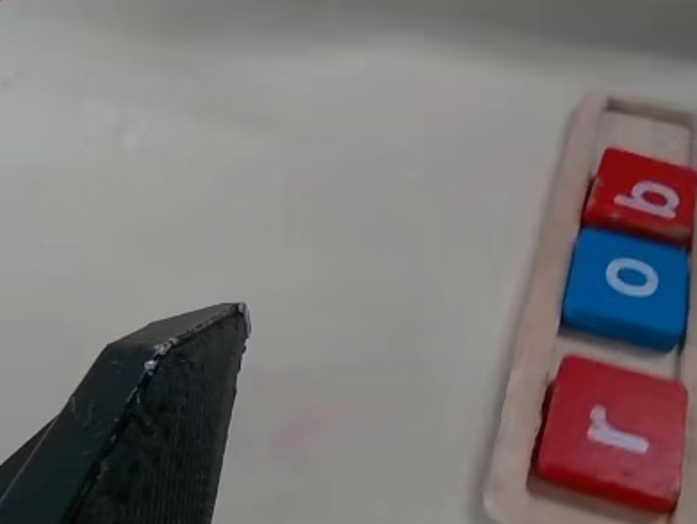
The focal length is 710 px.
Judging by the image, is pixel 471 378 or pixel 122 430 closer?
pixel 122 430

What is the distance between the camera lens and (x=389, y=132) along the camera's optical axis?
9.62 inches

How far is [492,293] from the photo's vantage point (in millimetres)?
194

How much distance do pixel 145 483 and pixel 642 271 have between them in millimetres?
153

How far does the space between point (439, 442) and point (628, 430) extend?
0.143ft

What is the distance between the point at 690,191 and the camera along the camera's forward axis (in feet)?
0.670

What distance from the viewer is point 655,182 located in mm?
208

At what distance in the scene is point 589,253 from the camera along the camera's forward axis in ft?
0.626

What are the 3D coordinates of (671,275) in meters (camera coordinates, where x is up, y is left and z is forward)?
(-0.004, -0.089, 0.184)

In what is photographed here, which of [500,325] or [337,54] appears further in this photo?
[337,54]

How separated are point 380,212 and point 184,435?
14.5cm

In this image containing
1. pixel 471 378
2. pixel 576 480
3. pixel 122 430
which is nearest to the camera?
pixel 122 430

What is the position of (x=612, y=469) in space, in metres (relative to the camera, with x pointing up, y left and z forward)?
(-0.045, -0.057, 0.146)

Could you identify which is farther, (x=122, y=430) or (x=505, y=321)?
(x=505, y=321)

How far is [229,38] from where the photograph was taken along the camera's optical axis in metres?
0.289

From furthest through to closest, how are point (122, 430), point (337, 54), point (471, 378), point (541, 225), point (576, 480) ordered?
point (337, 54) > point (541, 225) > point (471, 378) > point (576, 480) > point (122, 430)

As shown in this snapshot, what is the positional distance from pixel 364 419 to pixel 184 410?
9.3 centimetres

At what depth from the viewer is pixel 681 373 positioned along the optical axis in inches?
6.67

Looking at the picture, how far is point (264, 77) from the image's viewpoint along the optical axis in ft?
0.883

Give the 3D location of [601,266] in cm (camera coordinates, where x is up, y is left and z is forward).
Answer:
(-0.1, -7.0, 18.7)

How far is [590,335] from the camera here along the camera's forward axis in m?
0.180

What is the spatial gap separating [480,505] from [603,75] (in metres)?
0.184
